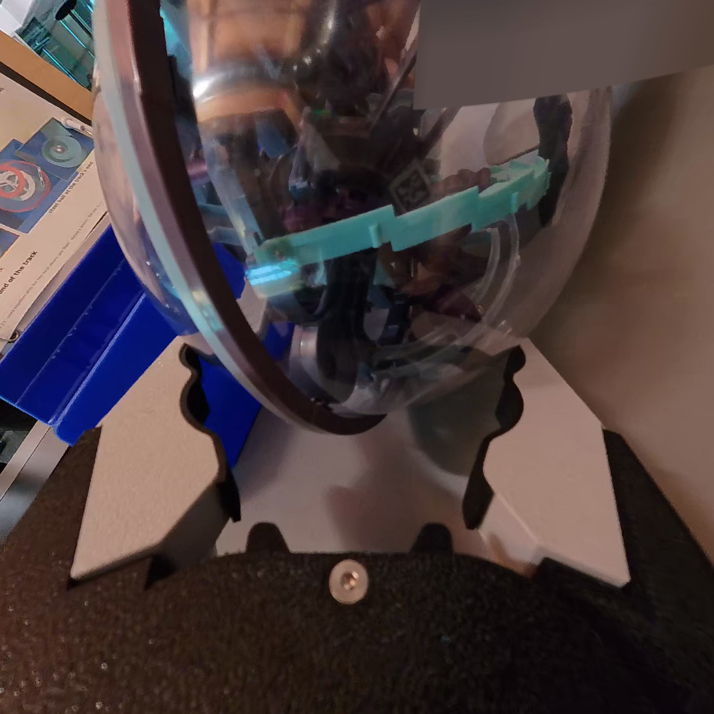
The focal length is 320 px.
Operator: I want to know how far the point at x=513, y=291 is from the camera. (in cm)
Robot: That's 9.2 cm.
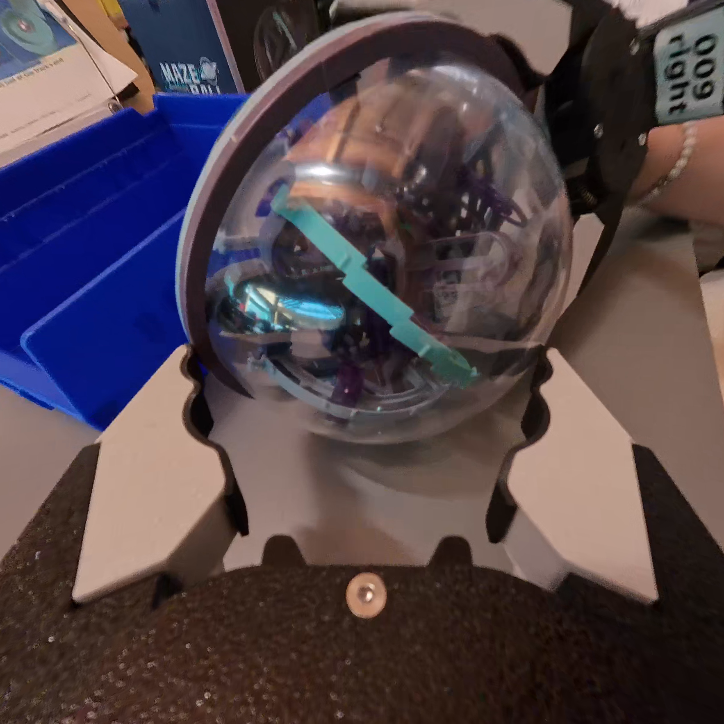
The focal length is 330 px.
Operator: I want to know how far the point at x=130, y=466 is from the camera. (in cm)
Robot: That's 7.6 cm.
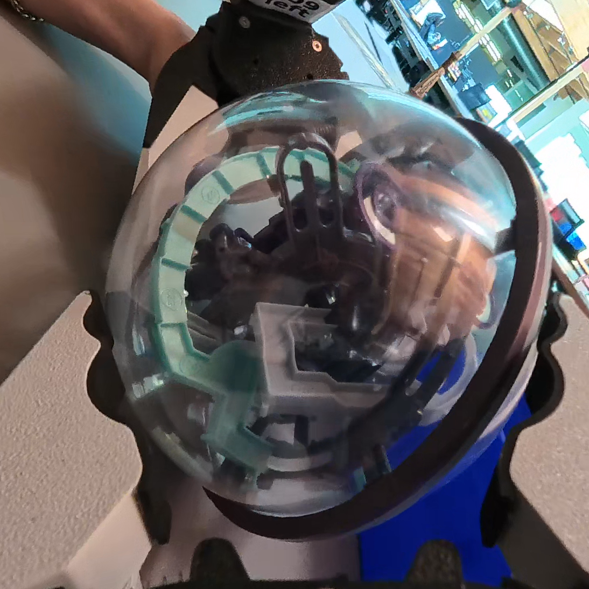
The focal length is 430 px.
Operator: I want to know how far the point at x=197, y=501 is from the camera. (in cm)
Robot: That's 18.4 cm.
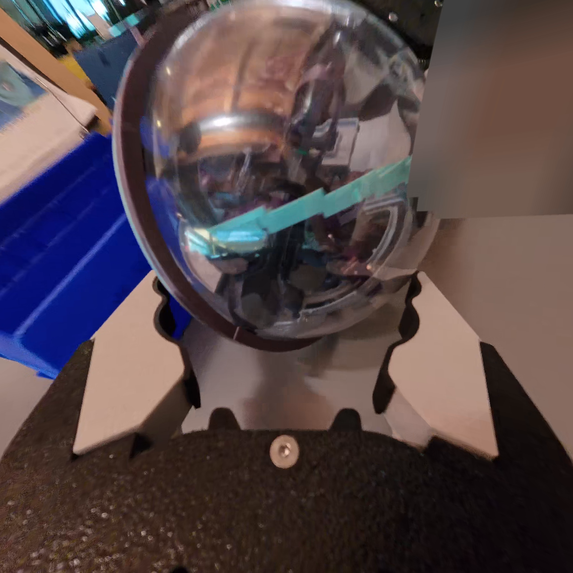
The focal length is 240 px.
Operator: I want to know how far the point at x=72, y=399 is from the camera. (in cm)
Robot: That's 6.3 cm.
